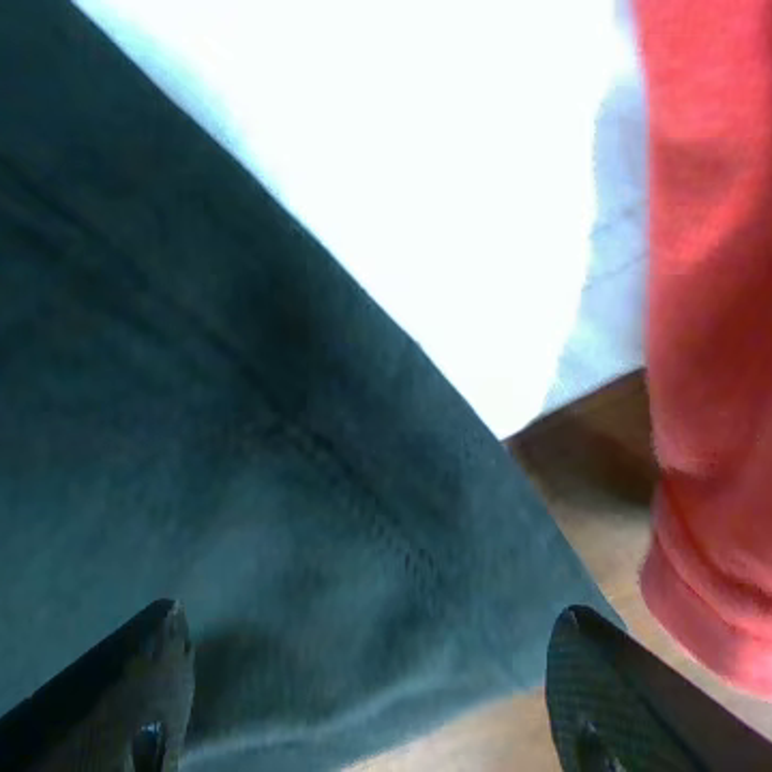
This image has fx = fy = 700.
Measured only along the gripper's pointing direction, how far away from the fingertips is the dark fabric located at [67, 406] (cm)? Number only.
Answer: 2.5
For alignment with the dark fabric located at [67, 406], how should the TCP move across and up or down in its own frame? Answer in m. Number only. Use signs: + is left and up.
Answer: +0.047, +0.023
